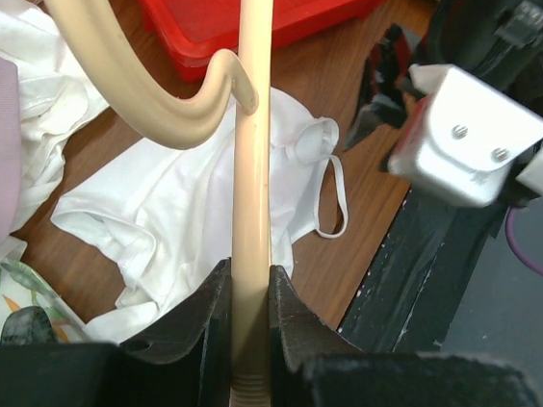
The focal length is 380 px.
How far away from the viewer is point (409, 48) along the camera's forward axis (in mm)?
214

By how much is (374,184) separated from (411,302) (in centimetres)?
13.2

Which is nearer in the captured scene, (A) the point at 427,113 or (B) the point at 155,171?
(A) the point at 427,113

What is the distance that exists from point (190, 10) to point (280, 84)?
0.377ft

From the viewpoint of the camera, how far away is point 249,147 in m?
0.123

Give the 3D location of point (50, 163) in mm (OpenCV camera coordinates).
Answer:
(-175, -32, 296)

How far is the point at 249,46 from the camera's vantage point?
13.0 cm

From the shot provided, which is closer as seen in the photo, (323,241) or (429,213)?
(323,241)

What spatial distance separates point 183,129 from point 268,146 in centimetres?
5.4

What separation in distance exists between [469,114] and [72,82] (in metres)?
0.291

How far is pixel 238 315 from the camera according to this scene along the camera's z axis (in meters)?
0.116

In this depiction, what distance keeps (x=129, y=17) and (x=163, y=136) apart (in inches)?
13.81

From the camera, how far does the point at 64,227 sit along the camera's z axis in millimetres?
309

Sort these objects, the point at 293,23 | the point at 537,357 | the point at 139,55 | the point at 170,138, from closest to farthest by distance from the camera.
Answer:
the point at 170,138 → the point at 293,23 → the point at 139,55 → the point at 537,357

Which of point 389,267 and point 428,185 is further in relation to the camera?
point 389,267

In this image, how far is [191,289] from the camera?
29.5 centimetres

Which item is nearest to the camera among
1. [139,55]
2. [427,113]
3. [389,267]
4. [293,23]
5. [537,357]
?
[427,113]

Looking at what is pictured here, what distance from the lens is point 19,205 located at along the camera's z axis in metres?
0.280

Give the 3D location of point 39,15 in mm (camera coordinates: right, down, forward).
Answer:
(-189, -153, 305)

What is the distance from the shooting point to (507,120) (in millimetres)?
148

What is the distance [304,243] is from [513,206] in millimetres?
232

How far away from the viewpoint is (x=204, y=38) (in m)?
0.374

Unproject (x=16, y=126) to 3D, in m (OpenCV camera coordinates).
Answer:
(-0.182, -0.055, 0.267)
